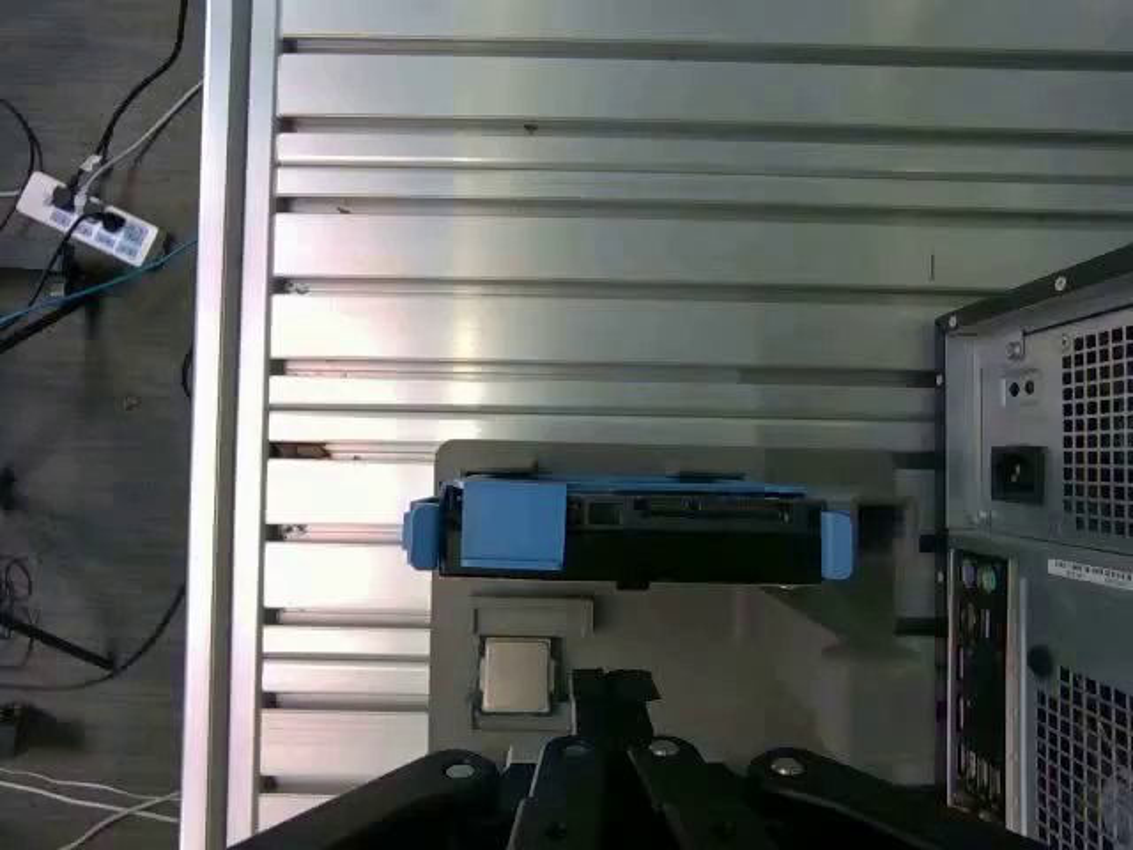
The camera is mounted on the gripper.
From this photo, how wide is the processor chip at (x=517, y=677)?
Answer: about 35 millimetres
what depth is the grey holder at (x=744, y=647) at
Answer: about 328 millimetres
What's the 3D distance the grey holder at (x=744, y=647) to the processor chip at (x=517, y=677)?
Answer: about 106 millimetres
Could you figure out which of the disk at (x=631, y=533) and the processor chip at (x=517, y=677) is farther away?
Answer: the processor chip
